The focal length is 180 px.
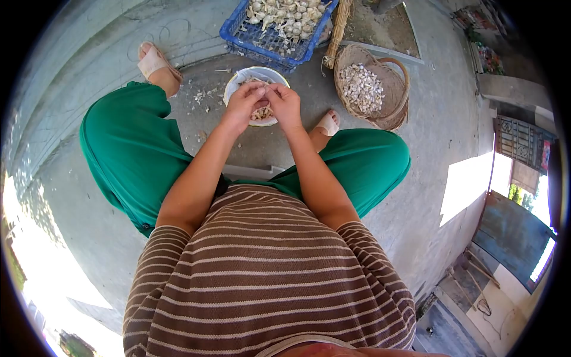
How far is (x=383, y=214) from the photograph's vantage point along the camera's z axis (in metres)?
1.094

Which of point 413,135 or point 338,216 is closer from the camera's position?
point 338,216

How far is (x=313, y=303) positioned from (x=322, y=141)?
0.605m

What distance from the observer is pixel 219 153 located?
1.109 ft

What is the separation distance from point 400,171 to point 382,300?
307 millimetres

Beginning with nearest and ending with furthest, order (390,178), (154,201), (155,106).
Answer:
(154,201) < (155,106) < (390,178)

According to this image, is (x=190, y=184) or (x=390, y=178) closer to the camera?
(x=190, y=184)

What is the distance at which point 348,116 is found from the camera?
82.5 cm

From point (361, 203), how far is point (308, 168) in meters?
0.164

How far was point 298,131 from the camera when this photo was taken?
0.373m

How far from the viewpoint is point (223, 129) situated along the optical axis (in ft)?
1.079

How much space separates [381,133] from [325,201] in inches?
8.56

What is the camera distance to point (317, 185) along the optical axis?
1.227 feet

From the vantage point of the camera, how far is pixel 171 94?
0.465 m

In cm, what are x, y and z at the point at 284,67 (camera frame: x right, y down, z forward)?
(1.1, -40.1, 53.0)

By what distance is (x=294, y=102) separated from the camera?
36.1cm

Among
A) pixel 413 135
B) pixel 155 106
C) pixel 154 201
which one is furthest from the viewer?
pixel 413 135

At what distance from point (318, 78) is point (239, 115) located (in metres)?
0.571

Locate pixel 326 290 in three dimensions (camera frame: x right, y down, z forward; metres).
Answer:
(0.054, 0.124, 0.188)

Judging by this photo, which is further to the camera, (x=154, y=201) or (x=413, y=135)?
(x=413, y=135)

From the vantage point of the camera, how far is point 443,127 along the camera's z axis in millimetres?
1053

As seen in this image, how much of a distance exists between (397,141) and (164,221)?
0.514 metres

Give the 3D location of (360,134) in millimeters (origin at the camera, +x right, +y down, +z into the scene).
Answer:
(206, -135, 433)
